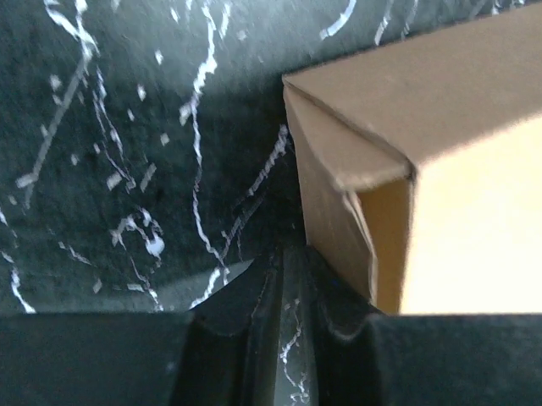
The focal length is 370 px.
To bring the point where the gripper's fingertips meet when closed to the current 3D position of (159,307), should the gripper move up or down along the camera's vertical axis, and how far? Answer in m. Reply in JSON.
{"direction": "down", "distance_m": 0.022}

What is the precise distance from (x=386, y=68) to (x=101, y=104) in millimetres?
82

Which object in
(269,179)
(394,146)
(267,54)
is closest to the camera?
(394,146)

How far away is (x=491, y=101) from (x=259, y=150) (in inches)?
2.77

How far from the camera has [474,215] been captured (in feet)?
0.309

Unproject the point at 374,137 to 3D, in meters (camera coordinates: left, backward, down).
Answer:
(-0.025, -0.086, -0.016)

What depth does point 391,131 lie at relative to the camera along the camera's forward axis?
8.6 centimetres

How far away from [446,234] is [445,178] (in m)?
0.019

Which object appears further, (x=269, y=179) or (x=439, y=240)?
(x=269, y=179)

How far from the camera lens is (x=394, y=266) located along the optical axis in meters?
0.096

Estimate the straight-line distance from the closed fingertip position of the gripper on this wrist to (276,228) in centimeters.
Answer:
1.0

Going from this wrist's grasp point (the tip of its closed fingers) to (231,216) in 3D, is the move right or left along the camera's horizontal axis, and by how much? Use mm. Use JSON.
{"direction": "left", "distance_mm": 22}

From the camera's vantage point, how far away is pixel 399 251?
0.092 m

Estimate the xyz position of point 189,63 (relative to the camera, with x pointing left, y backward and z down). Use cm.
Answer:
(2.2, -10.2, -3.8)

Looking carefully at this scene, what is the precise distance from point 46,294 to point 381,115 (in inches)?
4.63

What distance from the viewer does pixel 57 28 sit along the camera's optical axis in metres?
0.087

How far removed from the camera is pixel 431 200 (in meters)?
0.084

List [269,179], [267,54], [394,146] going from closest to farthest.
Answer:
[394,146], [267,54], [269,179]

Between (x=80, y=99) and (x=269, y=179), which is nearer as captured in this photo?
(x=80, y=99)

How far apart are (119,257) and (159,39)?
0.071 metres

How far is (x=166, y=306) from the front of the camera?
5.77 inches

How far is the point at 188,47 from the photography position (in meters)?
0.099

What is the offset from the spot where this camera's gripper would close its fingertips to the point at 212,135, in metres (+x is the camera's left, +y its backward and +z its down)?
(0.026, 0.033, -0.040)

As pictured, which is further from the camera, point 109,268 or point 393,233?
point 109,268

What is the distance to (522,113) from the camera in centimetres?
8.5

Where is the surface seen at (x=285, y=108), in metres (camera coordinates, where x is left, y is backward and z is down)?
(-0.005, -0.120, -0.031)

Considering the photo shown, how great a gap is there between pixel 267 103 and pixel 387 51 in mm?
43
